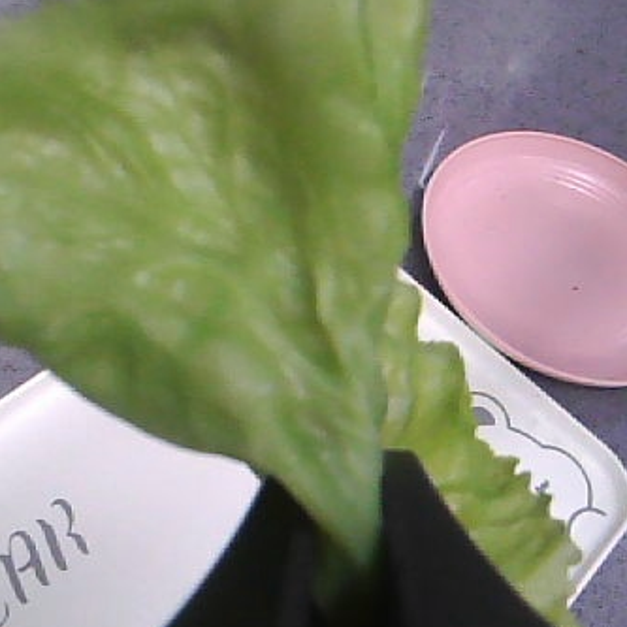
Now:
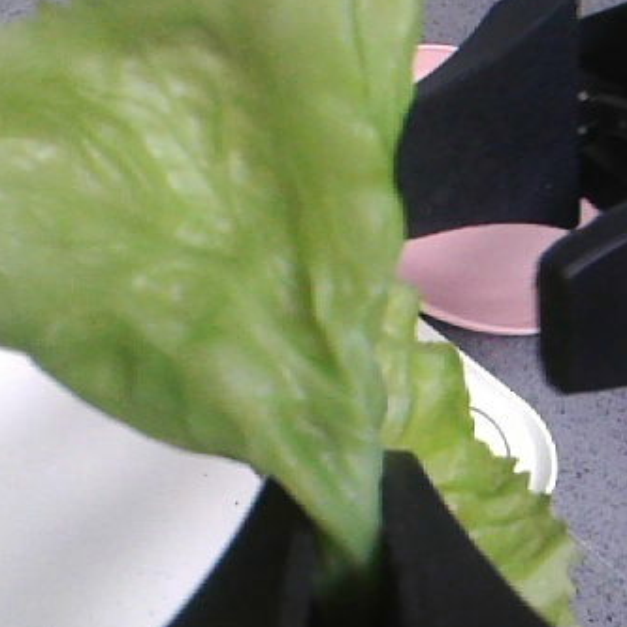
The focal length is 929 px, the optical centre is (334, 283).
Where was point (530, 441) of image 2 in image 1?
[610, 482]
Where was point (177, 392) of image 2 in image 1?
moved
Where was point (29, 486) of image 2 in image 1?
[180, 481]
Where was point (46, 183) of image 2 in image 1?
moved
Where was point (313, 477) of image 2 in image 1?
moved
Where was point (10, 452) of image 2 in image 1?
[166, 452]
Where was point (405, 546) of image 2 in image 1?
on the gripper
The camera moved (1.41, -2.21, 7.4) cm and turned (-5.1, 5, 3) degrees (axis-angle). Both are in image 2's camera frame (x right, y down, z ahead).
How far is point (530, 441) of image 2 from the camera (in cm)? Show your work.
In image 1: (610, 482)
Lens distortion: small
With the camera's turn undone = (610, 482) rotated by (5.1, -5, -3) degrees = (528, 382)
Parallax in y = 382 - 441 = -59 px
Pixels from centre = 382 - 283 = 99 px
Depth = (focal length * move down - pixels from centre * move ahead) / parallax = (929 * (-2.21) - 99 * 7.4) / (-59) = (-2053.09 - 732.6) / (-59) = -2785.69 / (-59) = 47.2 cm
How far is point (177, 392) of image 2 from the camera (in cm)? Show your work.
In image 1: it moved, so can't triangulate
Depth: about 10.1 cm
